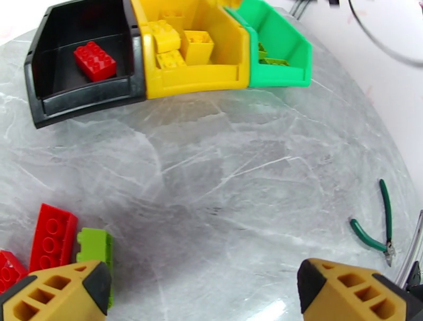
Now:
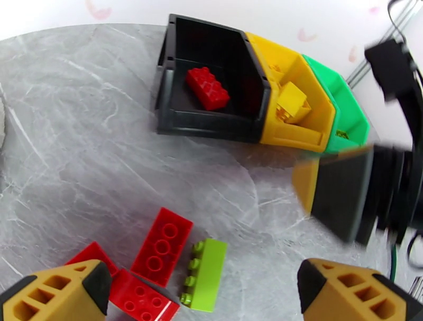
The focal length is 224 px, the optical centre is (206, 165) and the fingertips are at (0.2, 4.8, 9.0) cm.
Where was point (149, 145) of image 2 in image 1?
[40, 142]
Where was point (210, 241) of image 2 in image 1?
[86, 231]
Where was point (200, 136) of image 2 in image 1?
[79, 115]
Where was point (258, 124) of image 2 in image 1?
[137, 79]
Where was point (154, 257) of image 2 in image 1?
[45, 257]
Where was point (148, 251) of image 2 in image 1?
[38, 251]
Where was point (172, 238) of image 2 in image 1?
[55, 234]
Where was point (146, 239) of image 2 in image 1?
[34, 239]
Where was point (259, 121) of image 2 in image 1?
[137, 75]
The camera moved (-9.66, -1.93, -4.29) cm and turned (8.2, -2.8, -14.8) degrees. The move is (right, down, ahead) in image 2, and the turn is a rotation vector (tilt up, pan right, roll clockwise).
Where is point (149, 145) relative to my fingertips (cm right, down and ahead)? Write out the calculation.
Match in image 1: (40, 142)
Lens distortion: too large to triangulate
Depth ≈ 24.0 cm
Right of the camera ≈ -6.2 cm
Down from the camera ≈ -2.3 cm
Offset = (right, down, depth) - fingertips = (-6.2, -2.3, 24.0) - (0.2, 4.8, 9.0) = (-6.4, -7.1, 15.0) cm
Between the fingers? no
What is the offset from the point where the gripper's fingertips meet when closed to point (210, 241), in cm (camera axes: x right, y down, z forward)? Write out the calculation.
Match in image 1: (86, 231)
Lens distortion: too large to triangulate
Depth ≈ 18.1 cm
Right of the camera ≈ 0.4 cm
Down from the camera ≈ 6.4 cm
Offset = (right, down, depth) - fingertips = (0.4, 6.4, 18.1) - (0.2, 4.8, 9.0) = (0.2, 1.6, 9.1) cm
Between the fingers? no
